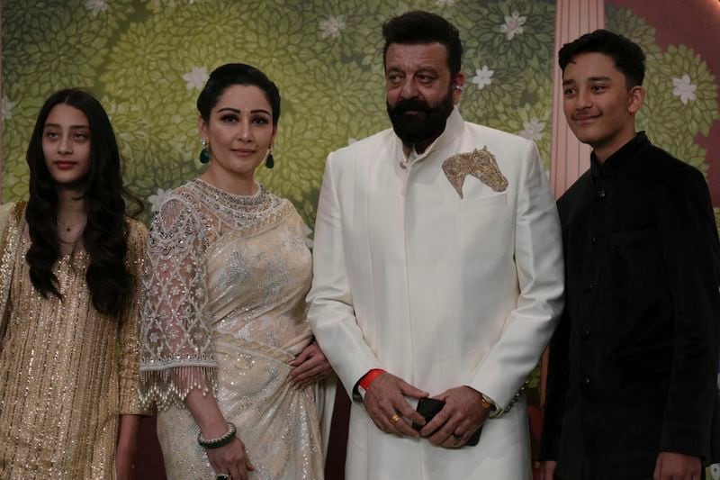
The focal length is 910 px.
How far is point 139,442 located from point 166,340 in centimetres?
123

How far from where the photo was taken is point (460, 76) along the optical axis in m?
2.66

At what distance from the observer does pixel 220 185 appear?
9.17 ft

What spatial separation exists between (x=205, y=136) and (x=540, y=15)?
1745 mm

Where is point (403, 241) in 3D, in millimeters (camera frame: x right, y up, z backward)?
(123, -5, -2566)

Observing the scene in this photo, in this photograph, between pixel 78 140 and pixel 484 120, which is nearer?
pixel 78 140

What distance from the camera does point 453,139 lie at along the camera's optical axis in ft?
8.72

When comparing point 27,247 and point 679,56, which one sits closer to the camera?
point 27,247

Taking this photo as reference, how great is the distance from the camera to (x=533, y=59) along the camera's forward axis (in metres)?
3.88

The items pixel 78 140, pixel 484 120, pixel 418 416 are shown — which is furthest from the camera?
pixel 484 120

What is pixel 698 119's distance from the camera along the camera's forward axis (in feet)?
12.8

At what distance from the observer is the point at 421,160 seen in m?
2.62

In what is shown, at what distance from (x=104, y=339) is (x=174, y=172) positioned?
1271mm

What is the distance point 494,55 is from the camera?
12.7ft

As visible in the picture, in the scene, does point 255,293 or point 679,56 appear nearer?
point 255,293

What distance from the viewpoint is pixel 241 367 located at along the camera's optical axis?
262 centimetres

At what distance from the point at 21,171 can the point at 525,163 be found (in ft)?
7.84

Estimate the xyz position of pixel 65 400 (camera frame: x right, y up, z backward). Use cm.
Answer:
(-87, -47, -271)

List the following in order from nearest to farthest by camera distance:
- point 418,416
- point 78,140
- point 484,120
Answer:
1. point 418,416
2. point 78,140
3. point 484,120

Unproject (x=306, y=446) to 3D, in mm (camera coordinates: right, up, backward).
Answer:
(-158, -609, -2699)

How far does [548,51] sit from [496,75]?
0.24 meters

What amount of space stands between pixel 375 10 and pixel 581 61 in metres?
1.43

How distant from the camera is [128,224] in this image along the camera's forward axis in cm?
290
